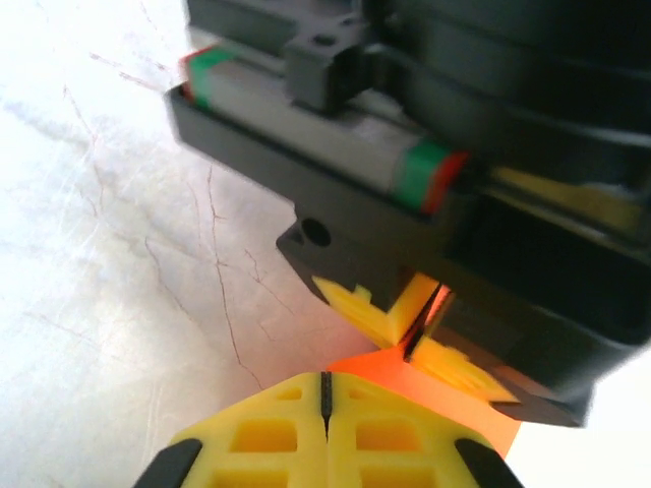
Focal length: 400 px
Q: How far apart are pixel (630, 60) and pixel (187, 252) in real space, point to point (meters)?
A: 0.108
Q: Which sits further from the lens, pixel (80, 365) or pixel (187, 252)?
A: pixel (187, 252)
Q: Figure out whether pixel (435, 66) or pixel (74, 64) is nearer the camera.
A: pixel (435, 66)
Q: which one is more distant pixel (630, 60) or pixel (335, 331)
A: pixel (335, 331)
